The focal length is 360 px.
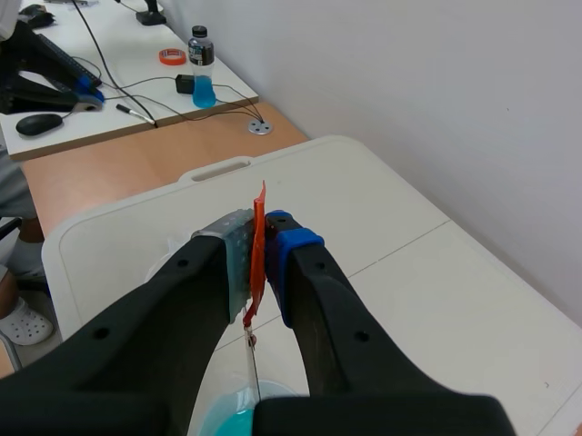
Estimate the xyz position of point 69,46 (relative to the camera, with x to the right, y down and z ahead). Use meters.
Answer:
(-0.791, -0.593, 1.225)

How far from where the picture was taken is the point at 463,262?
0.522 m

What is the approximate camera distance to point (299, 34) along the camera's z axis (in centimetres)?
91.4

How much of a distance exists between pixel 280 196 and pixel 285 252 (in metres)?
0.468

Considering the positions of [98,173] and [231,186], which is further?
[98,173]

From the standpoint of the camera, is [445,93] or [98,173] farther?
[98,173]

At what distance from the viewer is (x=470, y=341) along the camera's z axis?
0.438m

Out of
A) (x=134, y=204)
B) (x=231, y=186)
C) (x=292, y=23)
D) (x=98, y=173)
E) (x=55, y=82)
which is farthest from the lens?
(x=292, y=23)

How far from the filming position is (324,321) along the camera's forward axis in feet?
0.234

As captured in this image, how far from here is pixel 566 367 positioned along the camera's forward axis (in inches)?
16.90

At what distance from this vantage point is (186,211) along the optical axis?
0.520 meters

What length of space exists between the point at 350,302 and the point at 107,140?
1041 millimetres

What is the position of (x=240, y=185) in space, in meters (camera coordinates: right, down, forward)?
(-0.089, -0.049, 0.571)

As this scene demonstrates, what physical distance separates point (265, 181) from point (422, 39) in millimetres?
395

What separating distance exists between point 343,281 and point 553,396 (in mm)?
468

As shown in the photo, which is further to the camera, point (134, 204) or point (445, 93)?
point (445, 93)

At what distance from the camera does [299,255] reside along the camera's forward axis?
97 mm

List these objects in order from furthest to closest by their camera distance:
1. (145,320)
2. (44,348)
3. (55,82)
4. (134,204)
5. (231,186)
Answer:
1. (44,348)
2. (231,186)
3. (134,204)
4. (55,82)
5. (145,320)

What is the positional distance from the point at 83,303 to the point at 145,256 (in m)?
0.088

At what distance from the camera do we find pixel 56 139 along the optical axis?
0.899 metres

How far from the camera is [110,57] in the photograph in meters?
1.210

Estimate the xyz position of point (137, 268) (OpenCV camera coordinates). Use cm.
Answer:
(-20.0, 6.6, 44.8)

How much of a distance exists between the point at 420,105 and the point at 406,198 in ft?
0.741
